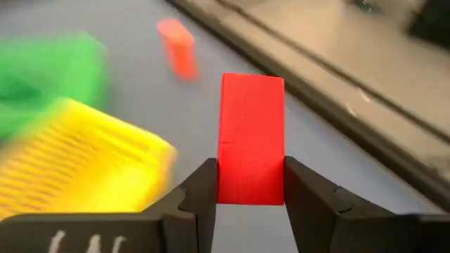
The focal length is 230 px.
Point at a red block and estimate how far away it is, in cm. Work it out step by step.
Position in the image: (252, 105)
Edges: (250, 203), (252, 74)
Size in pixels = √((252 - 250)² + (203 - 74)²) = 129 px
True size ≈ 5.9 cm
Distance from the camera = focal length · true size / size in pixels = 230 · 5.9 / 129 = 10.5 cm
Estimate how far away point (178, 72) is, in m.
0.306
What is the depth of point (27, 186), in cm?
18.6
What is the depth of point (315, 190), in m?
0.070
